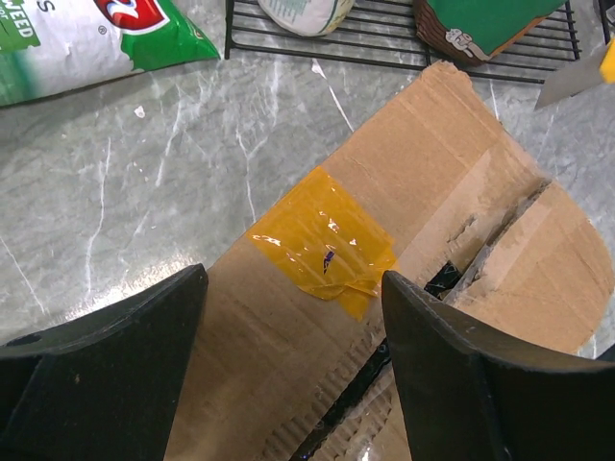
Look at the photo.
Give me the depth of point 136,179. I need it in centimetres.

The distance from the camera to point 136,179 is 32.3 centimetres.

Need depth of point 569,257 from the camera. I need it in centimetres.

Relative to the camera, point 569,257 sits at a depth of 19.7 centimetres.

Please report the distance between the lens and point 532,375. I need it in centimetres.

Point 532,375 appears at a camera distance of 5.1 centimetres.

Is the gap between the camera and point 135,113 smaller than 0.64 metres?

Yep.

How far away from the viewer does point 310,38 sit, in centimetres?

Point 310,38 lies at roughly 38.1 centimetres from the camera.

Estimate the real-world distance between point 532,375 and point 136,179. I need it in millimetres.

In the real scene, point 532,375 and point 136,179 are separated by 331 millimetres, point to point.

